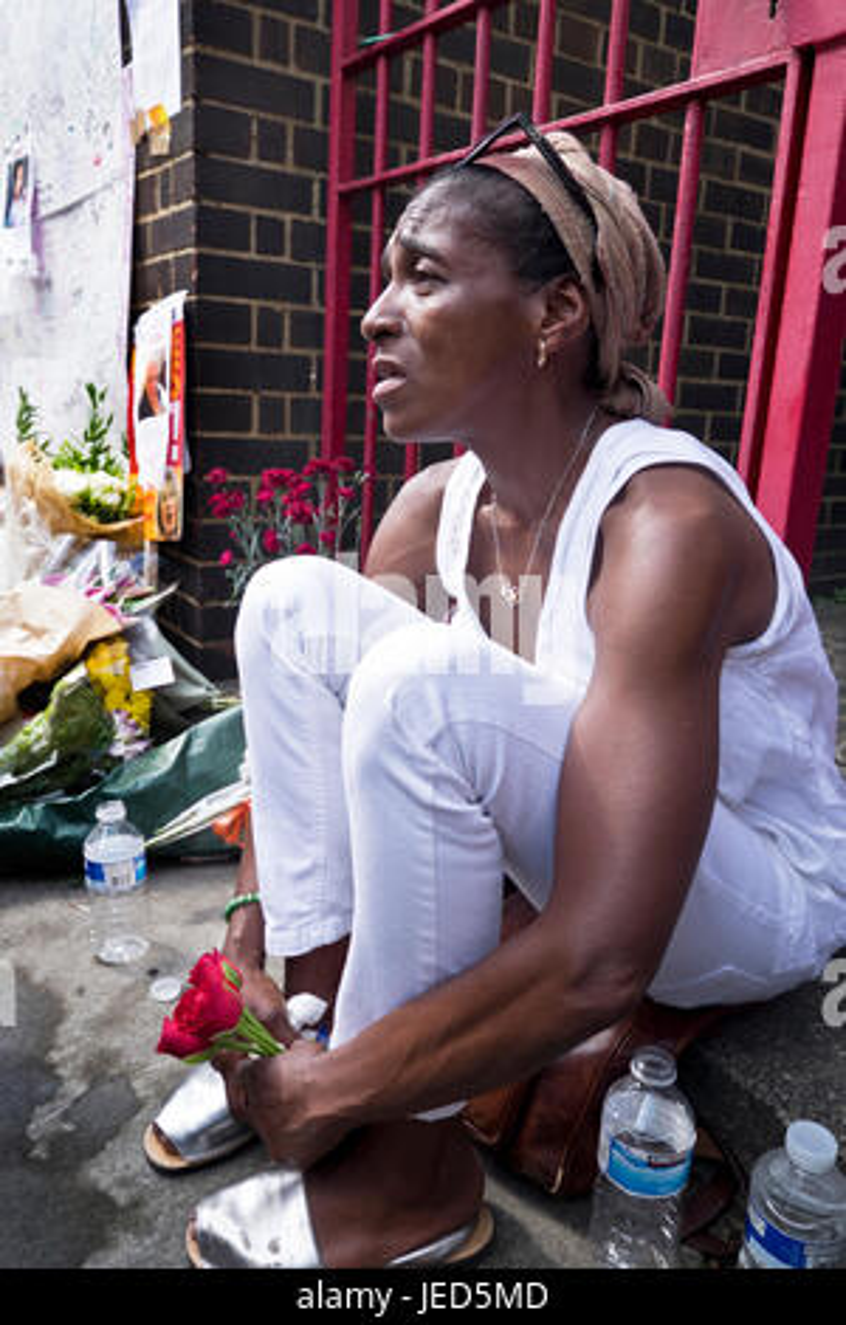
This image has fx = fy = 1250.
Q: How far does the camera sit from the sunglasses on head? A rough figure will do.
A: approximately 1104 mm
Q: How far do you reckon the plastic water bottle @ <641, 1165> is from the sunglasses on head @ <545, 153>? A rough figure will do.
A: approximately 853 mm
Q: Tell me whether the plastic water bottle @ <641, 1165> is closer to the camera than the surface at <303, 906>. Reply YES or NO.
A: YES
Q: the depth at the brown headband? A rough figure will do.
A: approximately 1083 mm
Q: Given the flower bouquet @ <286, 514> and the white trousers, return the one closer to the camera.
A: the white trousers
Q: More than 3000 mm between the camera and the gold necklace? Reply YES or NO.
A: NO
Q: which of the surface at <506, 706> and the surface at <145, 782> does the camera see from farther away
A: the surface at <145, 782>
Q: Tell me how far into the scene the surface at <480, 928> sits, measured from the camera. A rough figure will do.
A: approximately 965 mm
